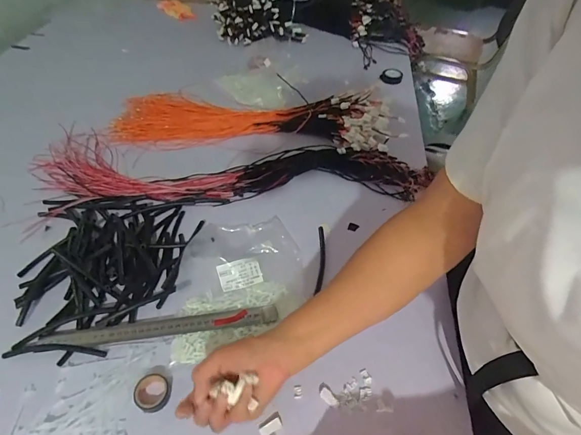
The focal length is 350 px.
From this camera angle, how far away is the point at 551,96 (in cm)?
20.2

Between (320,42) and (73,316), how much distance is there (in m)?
1.009

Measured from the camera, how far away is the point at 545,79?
203mm

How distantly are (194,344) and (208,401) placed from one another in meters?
0.108

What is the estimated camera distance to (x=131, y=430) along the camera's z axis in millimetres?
419

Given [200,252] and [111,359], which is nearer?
[111,359]

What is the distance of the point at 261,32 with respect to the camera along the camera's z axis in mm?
1066

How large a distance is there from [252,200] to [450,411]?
1.461 feet

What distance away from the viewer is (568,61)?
0.193m

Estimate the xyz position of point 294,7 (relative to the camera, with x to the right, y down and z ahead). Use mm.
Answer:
(14, -687, 1150)

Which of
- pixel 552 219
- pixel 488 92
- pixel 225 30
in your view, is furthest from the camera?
pixel 225 30

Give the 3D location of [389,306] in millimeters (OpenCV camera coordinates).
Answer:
(105, 95, 374)

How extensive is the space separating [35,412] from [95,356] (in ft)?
0.272

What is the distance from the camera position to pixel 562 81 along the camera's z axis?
196 millimetres

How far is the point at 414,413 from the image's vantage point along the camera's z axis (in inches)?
16.95

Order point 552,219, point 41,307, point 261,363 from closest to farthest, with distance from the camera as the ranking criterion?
point 552,219 < point 261,363 < point 41,307

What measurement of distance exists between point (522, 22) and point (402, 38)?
103.8cm

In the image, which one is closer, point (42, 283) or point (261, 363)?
point (261, 363)

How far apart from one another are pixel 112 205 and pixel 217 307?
11.69 inches

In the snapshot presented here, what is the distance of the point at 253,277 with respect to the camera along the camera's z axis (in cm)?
50.4

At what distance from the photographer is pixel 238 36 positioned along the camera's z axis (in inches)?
43.25

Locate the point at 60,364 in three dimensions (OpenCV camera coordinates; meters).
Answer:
(-0.305, 0.195, 0.466)

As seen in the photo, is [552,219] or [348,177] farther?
[348,177]
